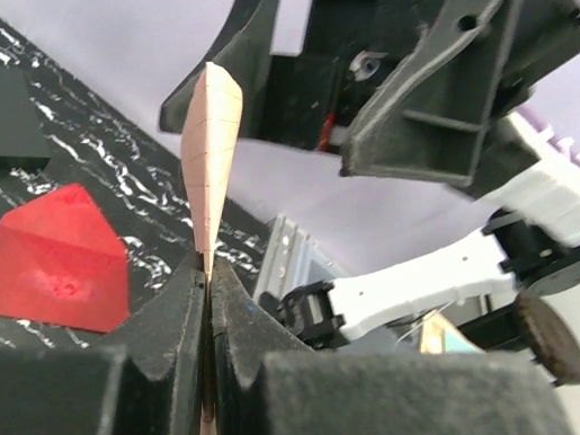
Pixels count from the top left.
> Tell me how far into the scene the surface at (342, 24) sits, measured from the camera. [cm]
approx. 26.3 cm
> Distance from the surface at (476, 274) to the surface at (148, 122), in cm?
approx. 54.3 cm
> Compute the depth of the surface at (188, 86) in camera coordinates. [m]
approx. 0.211 m
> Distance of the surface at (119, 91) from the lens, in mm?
approx. 776 mm
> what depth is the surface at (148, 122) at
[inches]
approx. 31.3 in
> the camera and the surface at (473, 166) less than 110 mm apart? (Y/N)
N
